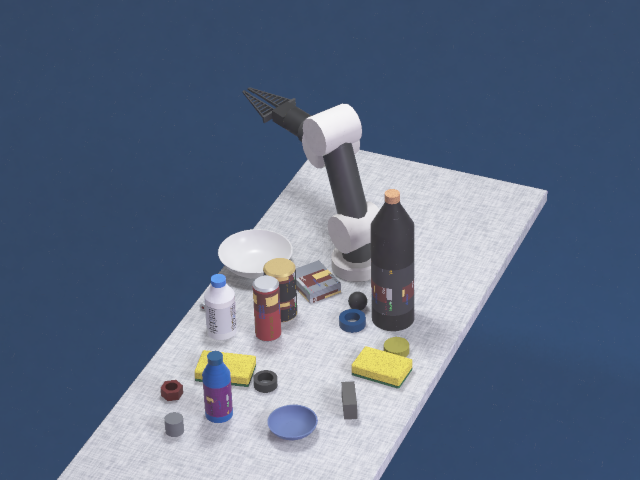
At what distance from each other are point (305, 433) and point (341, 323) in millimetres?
331

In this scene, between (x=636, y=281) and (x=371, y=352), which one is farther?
(x=636, y=281)

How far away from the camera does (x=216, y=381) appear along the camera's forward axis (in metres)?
3.909

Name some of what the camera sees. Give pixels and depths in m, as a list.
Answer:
- bottle [217,389]: 3.919 m
- cylinder [174,424]: 3.921 m

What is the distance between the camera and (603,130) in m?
6.068

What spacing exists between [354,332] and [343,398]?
0.830 feet

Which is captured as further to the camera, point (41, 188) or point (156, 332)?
point (41, 188)

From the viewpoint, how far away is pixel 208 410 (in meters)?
3.959

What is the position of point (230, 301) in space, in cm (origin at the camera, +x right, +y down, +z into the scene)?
(-18.0, 12.3, 413.2)

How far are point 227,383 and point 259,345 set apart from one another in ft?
0.815

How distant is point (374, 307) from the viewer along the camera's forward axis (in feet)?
13.704

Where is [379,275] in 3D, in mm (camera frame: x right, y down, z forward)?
(119, 71, 4113)

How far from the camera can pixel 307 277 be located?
4293 millimetres

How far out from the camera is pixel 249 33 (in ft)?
21.594

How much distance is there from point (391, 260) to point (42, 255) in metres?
1.798

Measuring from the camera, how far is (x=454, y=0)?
6.720 metres

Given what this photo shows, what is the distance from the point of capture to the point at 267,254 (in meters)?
4.401

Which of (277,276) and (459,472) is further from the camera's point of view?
(459,472)
